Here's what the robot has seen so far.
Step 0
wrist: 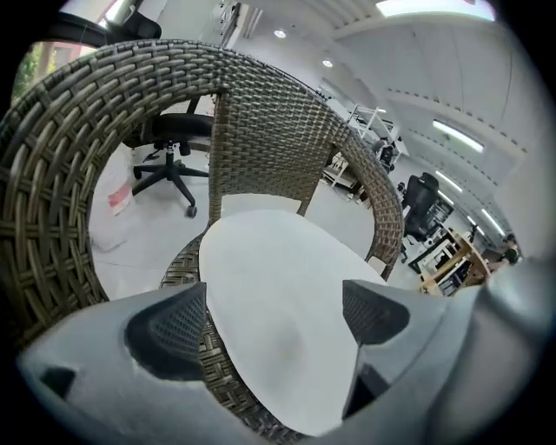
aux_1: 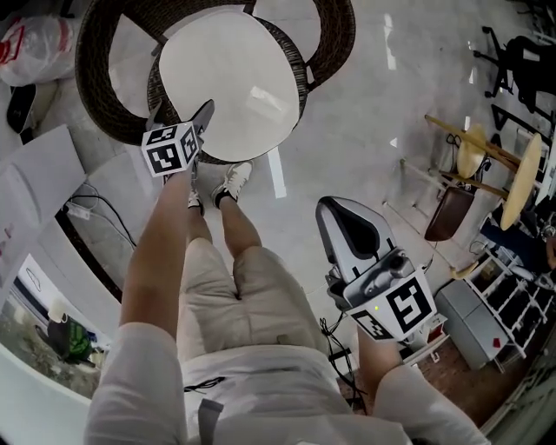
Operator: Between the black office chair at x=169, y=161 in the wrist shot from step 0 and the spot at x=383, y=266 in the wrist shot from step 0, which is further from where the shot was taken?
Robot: the black office chair at x=169, y=161 in the wrist shot from step 0
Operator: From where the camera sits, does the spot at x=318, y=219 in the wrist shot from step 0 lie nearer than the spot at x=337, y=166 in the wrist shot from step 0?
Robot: yep
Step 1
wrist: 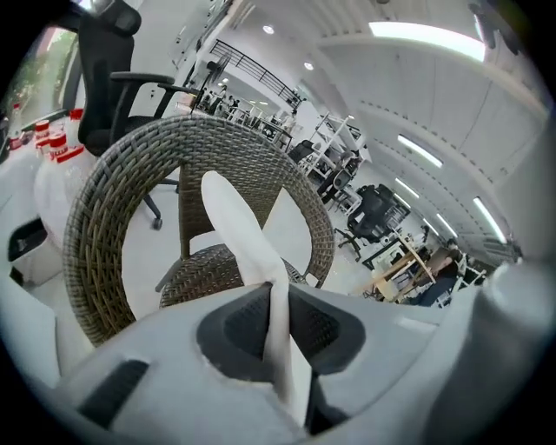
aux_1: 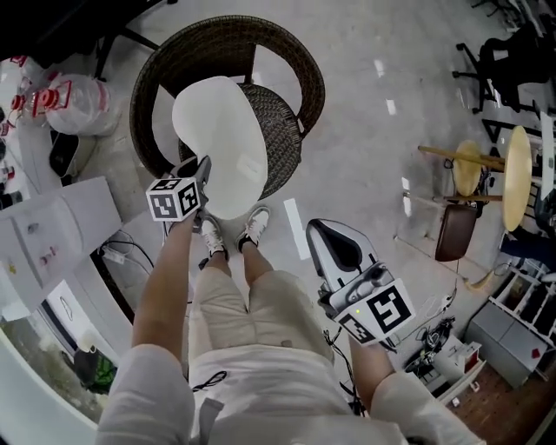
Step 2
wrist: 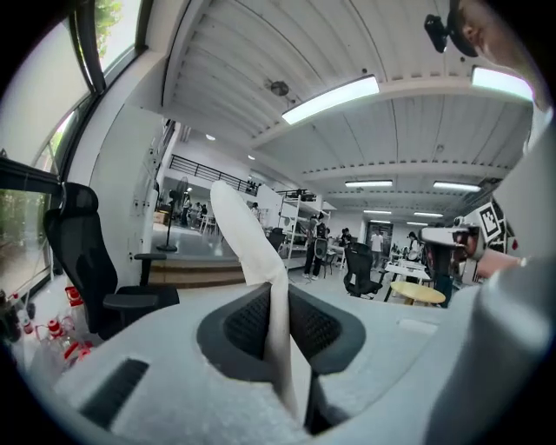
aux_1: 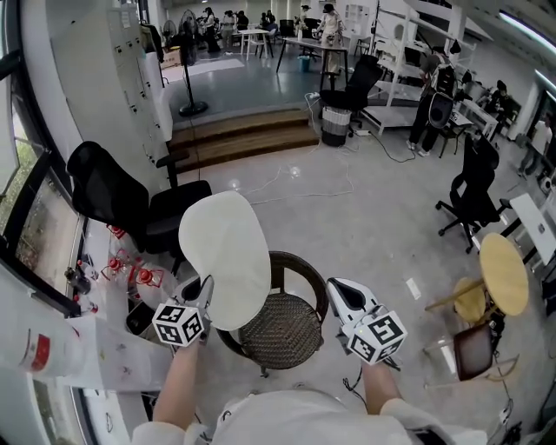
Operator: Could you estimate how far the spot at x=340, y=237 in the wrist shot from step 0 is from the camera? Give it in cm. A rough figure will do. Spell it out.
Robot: one hundred twenty-three centimetres
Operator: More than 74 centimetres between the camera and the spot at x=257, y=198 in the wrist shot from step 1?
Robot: nope
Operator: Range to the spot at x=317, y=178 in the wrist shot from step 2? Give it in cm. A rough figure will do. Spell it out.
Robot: three hundred sixty centimetres
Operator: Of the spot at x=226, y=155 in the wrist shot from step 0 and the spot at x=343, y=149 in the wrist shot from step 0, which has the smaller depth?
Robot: the spot at x=226, y=155 in the wrist shot from step 0
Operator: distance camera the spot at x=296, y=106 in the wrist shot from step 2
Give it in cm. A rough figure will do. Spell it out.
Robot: one hundred twenty-four centimetres
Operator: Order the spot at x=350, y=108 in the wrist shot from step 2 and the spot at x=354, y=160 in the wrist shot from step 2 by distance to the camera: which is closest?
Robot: the spot at x=350, y=108 in the wrist shot from step 2
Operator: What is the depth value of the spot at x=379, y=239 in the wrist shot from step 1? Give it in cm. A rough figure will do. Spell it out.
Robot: one hundred seventy centimetres
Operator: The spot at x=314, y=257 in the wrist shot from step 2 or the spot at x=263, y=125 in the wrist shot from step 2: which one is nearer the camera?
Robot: the spot at x=263, y=125 in the wrist shot from step 2
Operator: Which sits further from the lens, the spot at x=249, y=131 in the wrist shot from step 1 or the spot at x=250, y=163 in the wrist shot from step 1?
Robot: the spot at x=250, y=163 in the wrist shot from step 1
